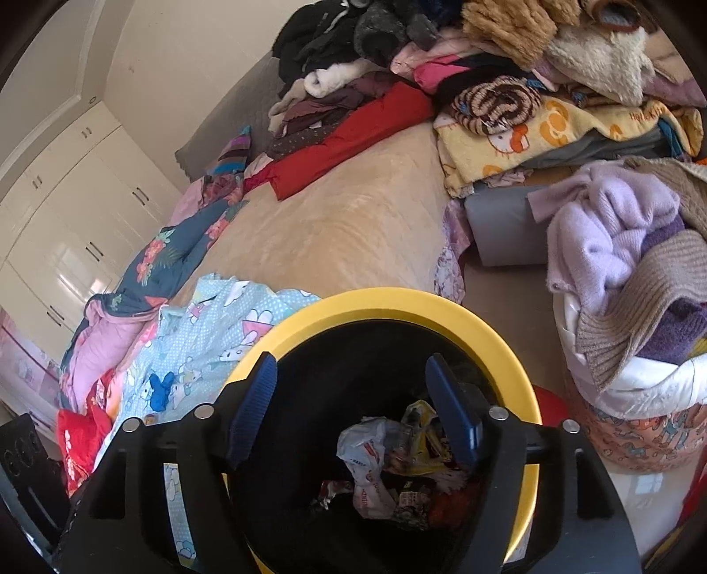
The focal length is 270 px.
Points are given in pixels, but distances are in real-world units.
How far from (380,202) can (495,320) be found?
383mm

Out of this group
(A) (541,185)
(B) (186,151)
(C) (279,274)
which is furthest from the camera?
(B) (186,151)

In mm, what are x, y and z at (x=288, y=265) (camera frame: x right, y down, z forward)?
(-100, -40, 423)

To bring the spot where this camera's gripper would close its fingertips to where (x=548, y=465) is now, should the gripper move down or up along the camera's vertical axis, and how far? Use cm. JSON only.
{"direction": "down", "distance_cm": 1.7}

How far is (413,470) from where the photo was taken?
27.5cm

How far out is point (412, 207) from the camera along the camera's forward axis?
1.689ft

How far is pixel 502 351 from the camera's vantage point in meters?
0.137

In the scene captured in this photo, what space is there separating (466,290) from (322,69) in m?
0.765

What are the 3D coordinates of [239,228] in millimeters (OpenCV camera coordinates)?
(-385, -213, 860)

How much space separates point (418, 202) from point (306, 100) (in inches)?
20.04

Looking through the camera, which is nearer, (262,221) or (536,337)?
(536,337)

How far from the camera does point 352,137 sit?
0.604 m

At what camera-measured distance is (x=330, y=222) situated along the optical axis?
0.440 m

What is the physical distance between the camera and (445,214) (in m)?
0.640

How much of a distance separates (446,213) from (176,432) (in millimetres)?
694

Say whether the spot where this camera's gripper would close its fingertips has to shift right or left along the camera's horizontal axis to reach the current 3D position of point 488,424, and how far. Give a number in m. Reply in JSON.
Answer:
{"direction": "right", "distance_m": 0.040}

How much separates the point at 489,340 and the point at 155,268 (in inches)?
43.80

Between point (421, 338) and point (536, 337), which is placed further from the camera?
point (536, 337)

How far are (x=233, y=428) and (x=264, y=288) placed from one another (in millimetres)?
292

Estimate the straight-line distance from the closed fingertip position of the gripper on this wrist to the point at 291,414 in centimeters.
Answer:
17.8

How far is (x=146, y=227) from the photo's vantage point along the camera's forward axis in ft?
7.327

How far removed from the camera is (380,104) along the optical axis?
22.14 inches

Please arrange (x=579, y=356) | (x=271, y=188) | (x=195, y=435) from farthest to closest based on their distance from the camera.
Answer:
(x=271, y=188) → (x=579, y=356) → (x=195, y=435)

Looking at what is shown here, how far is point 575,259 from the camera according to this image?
24.1cm

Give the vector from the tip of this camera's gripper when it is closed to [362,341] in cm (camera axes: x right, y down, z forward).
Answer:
(0.9, 1.1, 11.6)

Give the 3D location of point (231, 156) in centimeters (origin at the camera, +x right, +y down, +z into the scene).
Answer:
(-72.0, -80.2, 137.1)

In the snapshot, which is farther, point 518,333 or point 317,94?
point 317,94
